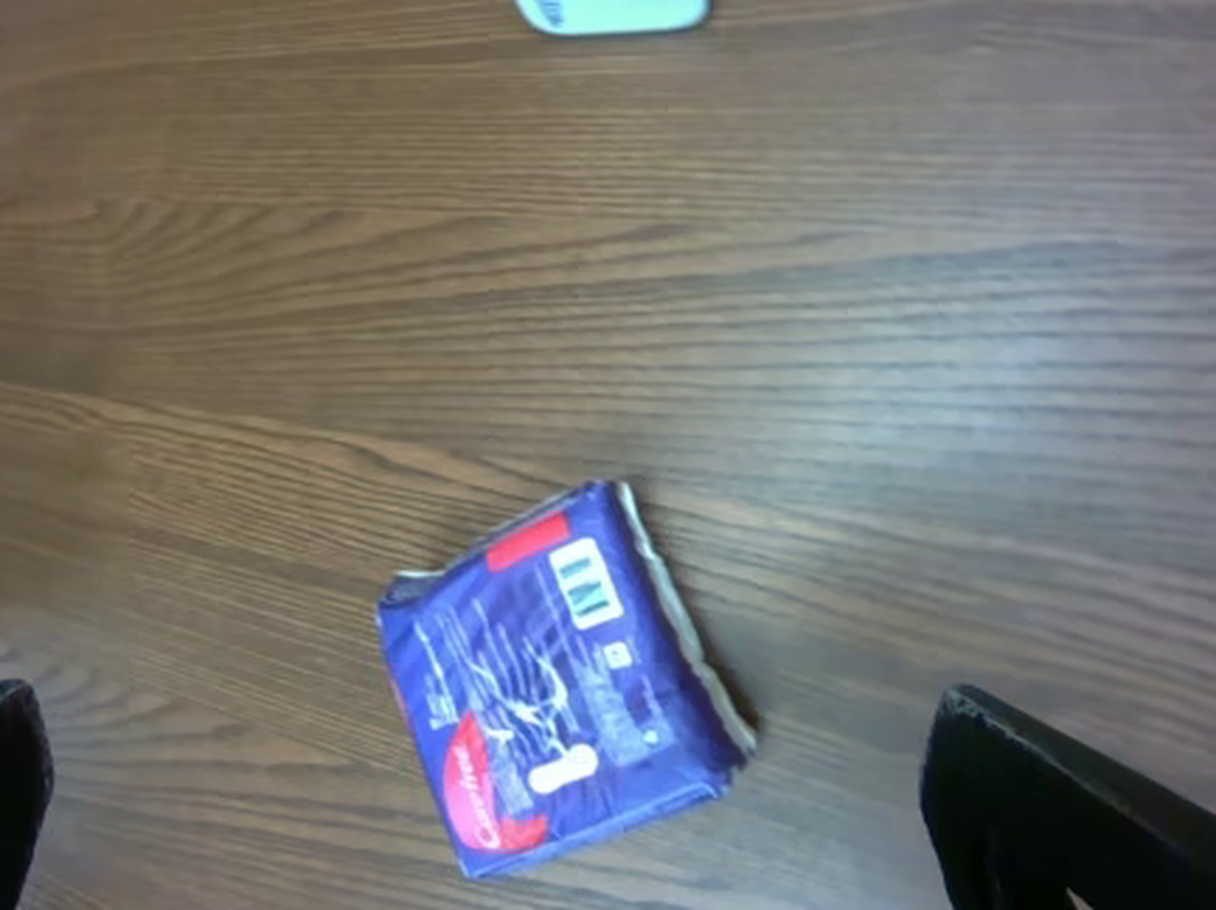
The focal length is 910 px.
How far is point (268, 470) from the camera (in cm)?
50.1
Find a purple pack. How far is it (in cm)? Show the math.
Pixel: (579, 728)
Opposite edges: (496, 535), (620, 830)
Span in pixels = √((620 − 496)² + (830 − 535)²) = 320 px
Real span ≈ 12.4 cm
Distance from the camera = focal length × real span / span in pixels = 910 × 12.4 / 320 = 35.3 cm
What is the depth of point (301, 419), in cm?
49.6
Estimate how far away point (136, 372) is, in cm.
54.9
